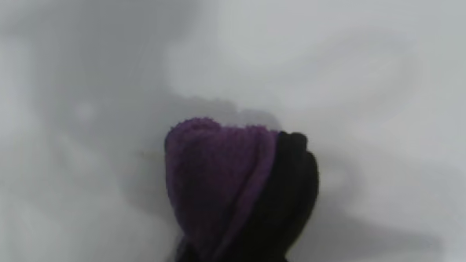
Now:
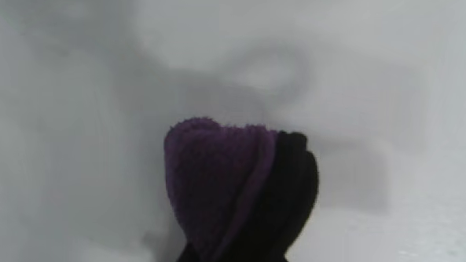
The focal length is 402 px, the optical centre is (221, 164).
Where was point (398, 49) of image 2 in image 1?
out of view
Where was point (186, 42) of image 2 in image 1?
hidden
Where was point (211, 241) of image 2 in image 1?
moved
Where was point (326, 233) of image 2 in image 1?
out of view
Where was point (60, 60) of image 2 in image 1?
hidden
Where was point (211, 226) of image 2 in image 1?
moved
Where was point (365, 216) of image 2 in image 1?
out of view
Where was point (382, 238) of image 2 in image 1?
out of view
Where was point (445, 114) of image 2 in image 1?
out of view
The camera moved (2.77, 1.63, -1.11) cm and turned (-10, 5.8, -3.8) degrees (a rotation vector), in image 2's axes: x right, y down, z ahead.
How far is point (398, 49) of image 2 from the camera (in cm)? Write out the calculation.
Same point in image 1: out of view, so can't triangulate
Depth ≈ 14.4 cm
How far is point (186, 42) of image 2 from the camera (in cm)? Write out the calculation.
Same point in image 1: hidden, so can't triangulate
Depth ≈ 14.8 cm
